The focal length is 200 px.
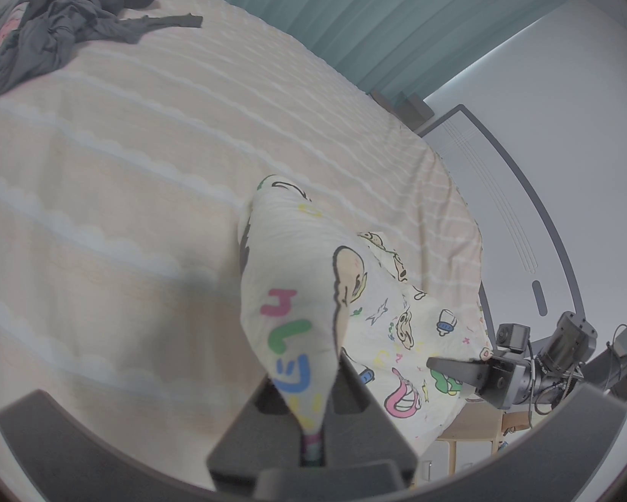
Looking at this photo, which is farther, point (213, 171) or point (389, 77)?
point (389, 77)

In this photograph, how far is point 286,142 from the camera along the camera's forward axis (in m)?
0.252

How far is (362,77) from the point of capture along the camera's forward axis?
1066 millimetres

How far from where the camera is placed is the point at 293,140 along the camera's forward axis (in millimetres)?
264

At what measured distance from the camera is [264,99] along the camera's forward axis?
26.3cm

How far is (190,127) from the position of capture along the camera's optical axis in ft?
0.532

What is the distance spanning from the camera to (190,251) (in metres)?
0.131

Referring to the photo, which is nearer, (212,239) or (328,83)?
(212,239)

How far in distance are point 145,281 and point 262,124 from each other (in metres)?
0.240

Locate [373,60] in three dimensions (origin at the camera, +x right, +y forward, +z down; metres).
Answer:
(0.417, 0.937, -1.277)

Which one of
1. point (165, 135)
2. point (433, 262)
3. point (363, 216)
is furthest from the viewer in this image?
point (433, 262)

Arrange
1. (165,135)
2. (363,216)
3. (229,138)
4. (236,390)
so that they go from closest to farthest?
1. (236,390)
2. (165,135)
3. (229,138)
4. (363,216)

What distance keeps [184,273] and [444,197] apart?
78.1 cm

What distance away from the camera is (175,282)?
0.118 m

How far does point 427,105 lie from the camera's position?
1105 millimetres

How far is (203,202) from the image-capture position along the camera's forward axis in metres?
0.149

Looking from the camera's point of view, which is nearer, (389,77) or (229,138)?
(229,138)

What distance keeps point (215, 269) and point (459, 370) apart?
0.257 m

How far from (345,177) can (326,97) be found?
0.334 metres

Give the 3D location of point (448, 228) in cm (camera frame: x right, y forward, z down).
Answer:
(44.3, 56.7, -6.9)

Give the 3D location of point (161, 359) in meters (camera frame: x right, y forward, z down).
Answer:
(-0.094, 0.095, 0.069)
